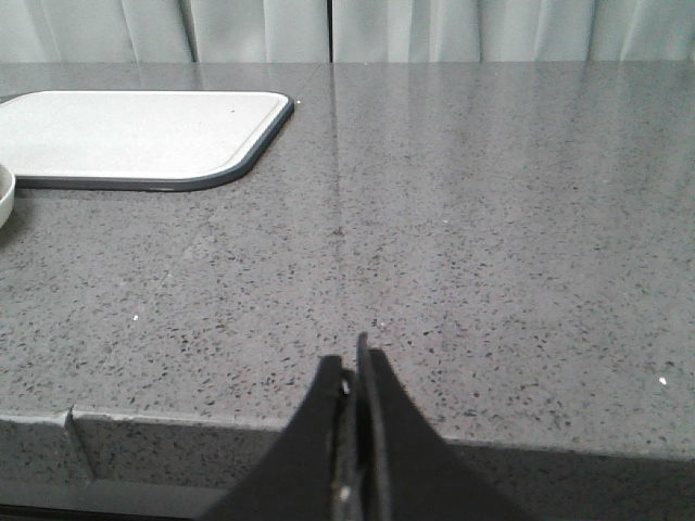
* **pixel (x=286, y=189) z distance from camera (centimetres):** 37.3
* **pixel (x=679, y=401) z distance from camera (centimetres):** 19.8
* **pixel (x=331, y=297) z distance from camera (centimetres):** 25.9
* **pixel (x=609, y=159) z distance from camera (centimetres):** 40.5
